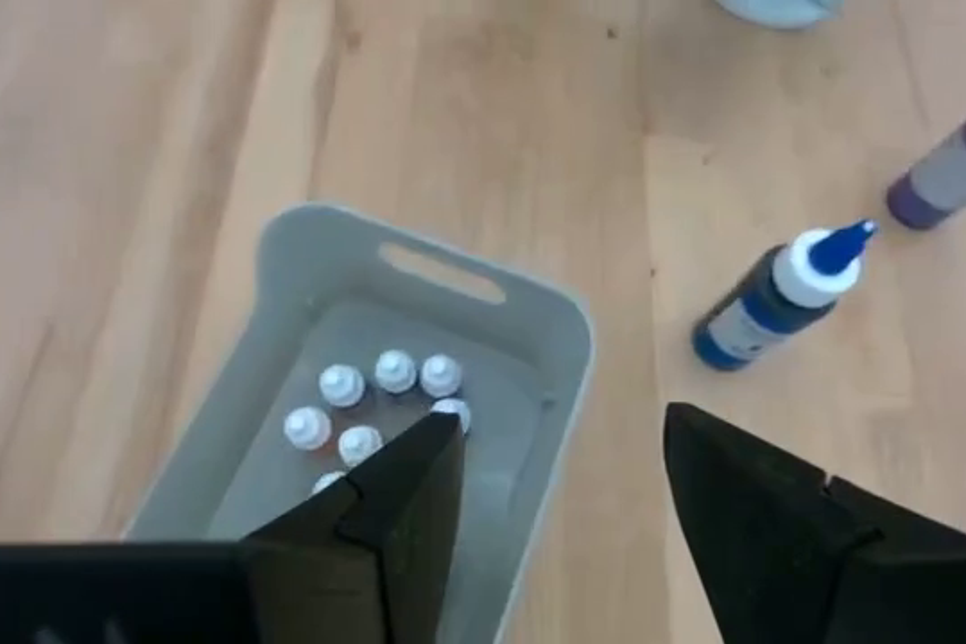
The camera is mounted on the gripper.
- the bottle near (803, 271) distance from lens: 21 centimeters
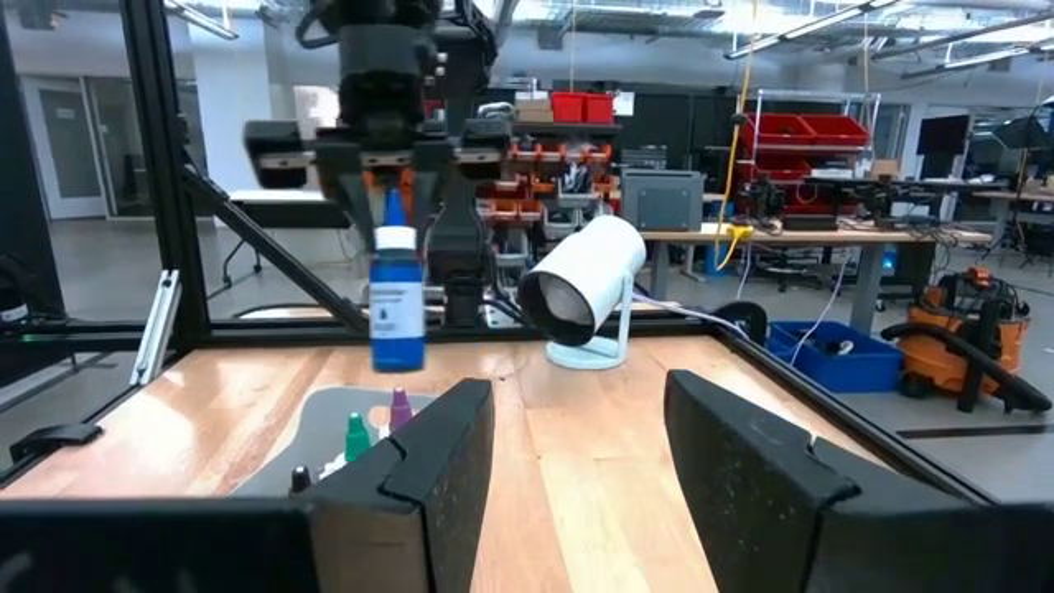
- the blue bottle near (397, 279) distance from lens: 33 centimeters
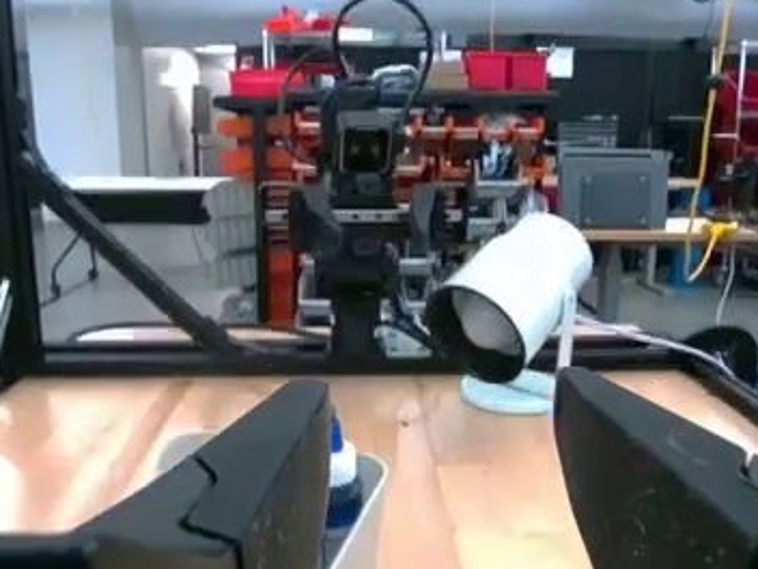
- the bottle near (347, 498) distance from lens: 34 centimeters
